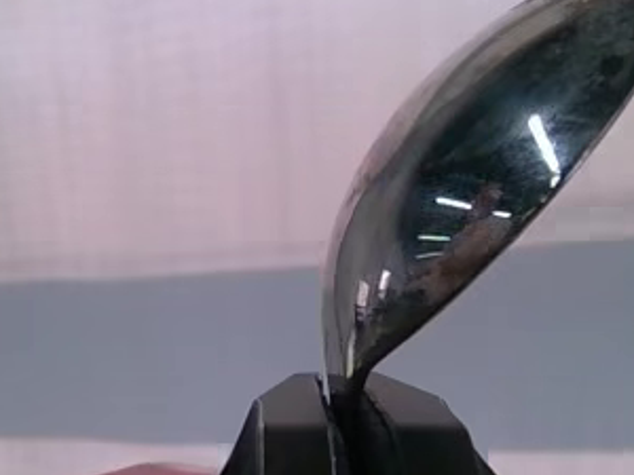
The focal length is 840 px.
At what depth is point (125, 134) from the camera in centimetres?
86.5

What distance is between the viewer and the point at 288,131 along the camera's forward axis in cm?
80.3

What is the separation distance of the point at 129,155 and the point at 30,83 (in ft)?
0.48

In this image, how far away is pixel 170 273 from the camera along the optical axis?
866 millimetres

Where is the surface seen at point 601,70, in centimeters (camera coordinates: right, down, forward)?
(2.9, -1.7, 9.3)

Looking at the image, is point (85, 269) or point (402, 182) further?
point (85, 269)

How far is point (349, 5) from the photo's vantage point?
767 mm

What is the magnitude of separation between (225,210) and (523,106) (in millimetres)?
752

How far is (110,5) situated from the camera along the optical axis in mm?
852

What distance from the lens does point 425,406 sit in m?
0.09

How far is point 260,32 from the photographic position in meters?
0.80

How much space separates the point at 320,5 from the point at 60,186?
341 mm

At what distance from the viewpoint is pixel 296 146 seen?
80.2 cm

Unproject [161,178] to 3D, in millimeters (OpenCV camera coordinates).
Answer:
(-159, -60, 856)

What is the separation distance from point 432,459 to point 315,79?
732 millimetres

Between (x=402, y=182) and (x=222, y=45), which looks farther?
(x=222, y=45)

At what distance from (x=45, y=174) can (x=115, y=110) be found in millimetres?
115

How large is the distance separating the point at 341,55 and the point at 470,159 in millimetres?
702

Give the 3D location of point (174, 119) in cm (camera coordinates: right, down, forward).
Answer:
(-14.3, -11.7, 84.3)

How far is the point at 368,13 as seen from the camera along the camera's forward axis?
76.3 cm
